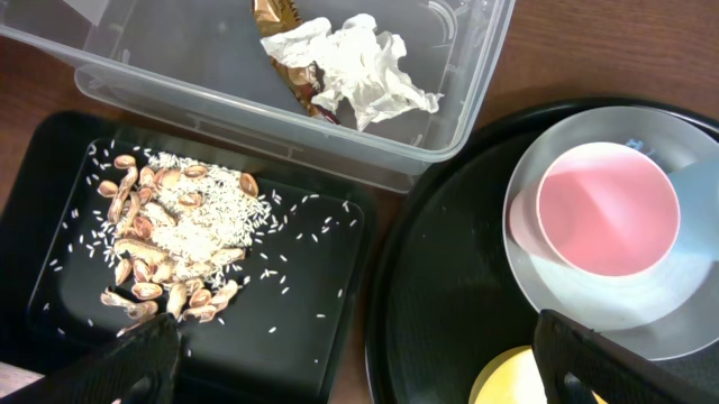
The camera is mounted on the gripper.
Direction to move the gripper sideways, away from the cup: left.
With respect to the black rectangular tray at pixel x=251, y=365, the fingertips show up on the right side of the frame.
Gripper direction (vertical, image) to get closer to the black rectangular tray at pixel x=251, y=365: down.
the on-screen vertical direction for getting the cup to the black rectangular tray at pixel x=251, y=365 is down
